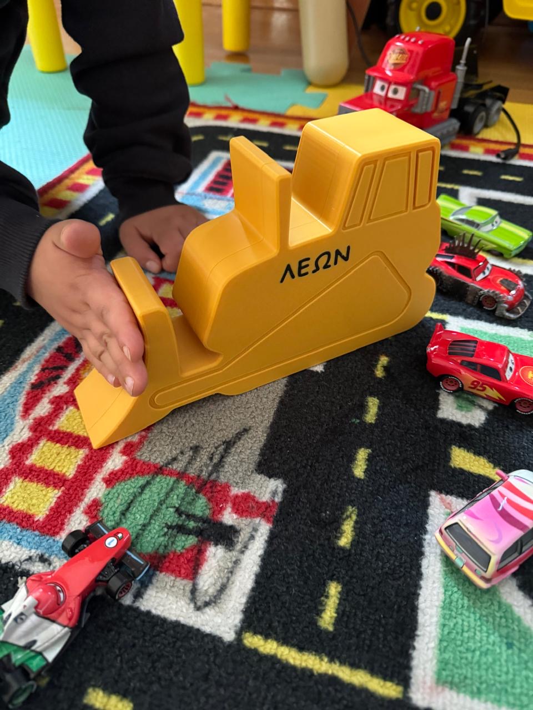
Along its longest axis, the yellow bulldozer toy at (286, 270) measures 21.0 cm.
